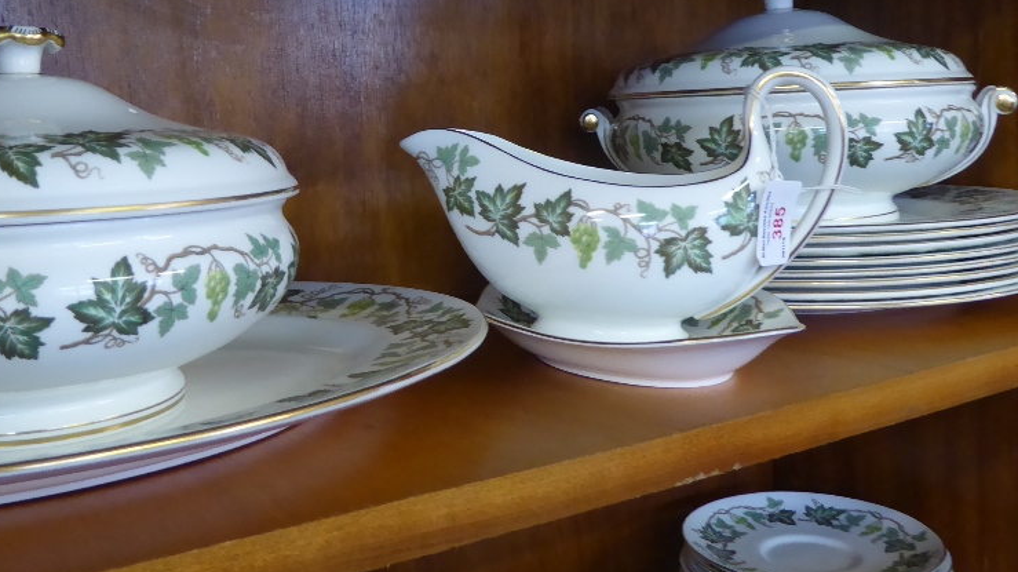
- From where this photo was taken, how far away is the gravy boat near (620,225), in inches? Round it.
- Around 27 inches
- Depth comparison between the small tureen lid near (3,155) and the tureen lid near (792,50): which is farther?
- The tureen lid
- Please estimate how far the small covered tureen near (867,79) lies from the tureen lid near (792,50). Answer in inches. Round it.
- Around 2 inches
